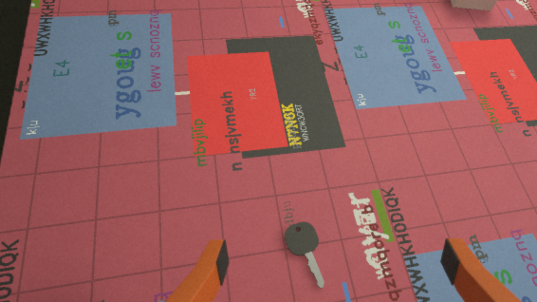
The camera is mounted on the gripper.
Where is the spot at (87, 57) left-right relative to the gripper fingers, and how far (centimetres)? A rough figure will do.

22 to the left

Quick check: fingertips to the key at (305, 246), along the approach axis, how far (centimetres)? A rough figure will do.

8

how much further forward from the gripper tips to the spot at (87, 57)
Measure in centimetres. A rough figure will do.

20

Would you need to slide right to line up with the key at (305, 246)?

No

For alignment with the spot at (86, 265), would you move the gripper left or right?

left

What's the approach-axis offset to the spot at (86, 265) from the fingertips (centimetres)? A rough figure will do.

5

